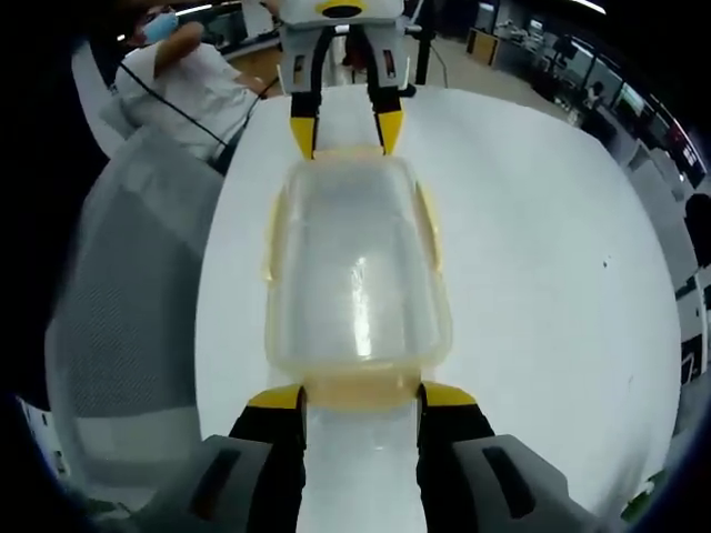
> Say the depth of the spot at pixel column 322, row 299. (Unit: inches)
Roughly 7.4 in.
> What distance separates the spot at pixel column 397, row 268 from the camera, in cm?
I'd estimate 19.7 cm.
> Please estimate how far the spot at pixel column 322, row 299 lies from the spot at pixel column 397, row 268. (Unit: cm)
That's roughly 6.7 cm.
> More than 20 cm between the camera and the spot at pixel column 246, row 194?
yes
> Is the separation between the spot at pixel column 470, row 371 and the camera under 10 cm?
no
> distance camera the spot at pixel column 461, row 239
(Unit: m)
0.244 m, roughly.
